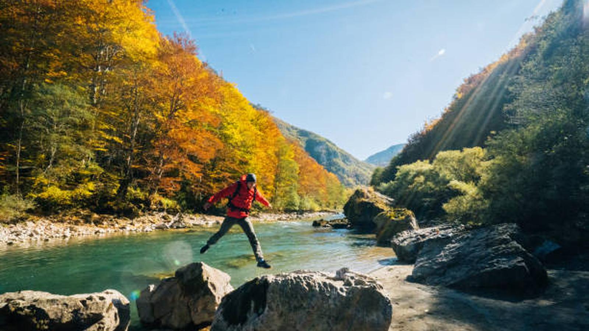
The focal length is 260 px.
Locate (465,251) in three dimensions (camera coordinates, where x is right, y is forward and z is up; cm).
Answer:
(446, 674, -224)

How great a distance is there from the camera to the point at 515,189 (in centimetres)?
820

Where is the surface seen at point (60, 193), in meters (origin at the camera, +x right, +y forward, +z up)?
(-12.72, 14.00, -1.53)

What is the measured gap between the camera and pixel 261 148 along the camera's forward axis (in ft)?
108

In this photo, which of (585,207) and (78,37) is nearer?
(585,207)

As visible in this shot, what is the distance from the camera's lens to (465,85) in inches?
2082

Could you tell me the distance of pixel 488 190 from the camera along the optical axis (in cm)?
982

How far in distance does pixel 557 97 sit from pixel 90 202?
24043 millimetres

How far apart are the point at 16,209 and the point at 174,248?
25.5ft

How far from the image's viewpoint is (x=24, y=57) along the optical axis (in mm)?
14812

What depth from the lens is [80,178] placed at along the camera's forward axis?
16.4m

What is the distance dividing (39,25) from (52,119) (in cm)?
639

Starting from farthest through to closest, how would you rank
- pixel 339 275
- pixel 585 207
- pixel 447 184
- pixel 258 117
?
pixel 258 117
pixel 447 184
pixel 585 207
pixel 339 275

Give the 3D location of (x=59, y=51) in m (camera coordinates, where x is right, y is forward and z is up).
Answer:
(-14.42, 15.80, 6.98)

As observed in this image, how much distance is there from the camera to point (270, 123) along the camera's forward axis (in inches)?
1422

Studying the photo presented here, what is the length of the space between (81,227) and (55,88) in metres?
7.47

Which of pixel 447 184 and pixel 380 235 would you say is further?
pixel 447 184

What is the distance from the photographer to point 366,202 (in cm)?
2447

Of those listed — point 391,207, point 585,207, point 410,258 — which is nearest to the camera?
point 585,207

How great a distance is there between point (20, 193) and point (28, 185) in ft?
2.42

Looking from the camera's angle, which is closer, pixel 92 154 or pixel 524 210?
pixel 524 210

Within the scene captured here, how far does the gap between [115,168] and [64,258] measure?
12295 millimetres

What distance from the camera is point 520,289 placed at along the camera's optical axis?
5.14 meters
